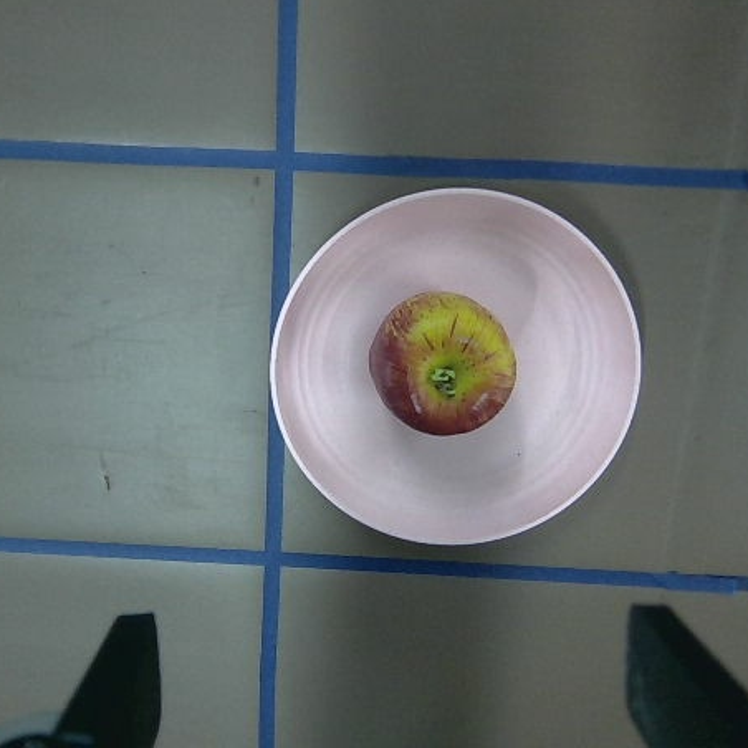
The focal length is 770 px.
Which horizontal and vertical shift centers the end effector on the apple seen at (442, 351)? Right: 42 mm, up: 37 mm.
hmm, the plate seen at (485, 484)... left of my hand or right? Right.
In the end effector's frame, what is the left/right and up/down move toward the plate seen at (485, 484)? Right: 80 mm, down: 49 mm.
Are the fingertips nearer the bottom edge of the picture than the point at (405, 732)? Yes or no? No.
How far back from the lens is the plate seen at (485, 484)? 447 mm.
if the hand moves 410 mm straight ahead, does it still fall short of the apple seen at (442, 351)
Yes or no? No.
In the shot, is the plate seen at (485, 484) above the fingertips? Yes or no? Yes.
